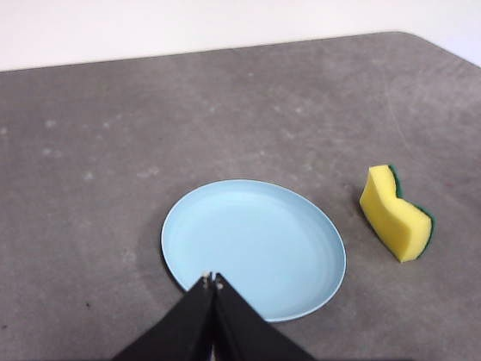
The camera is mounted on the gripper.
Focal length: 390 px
1. If air were blown at the cloth at (395, 215) from the photo's middle outward, which way would the cloth at (395, 215) be pushed, right or left?
A: right
B: left
A
2. Moving the cloth at (395, 215) which way, left or right, would make it less off-centre in the picture?
A: right
B: left
B
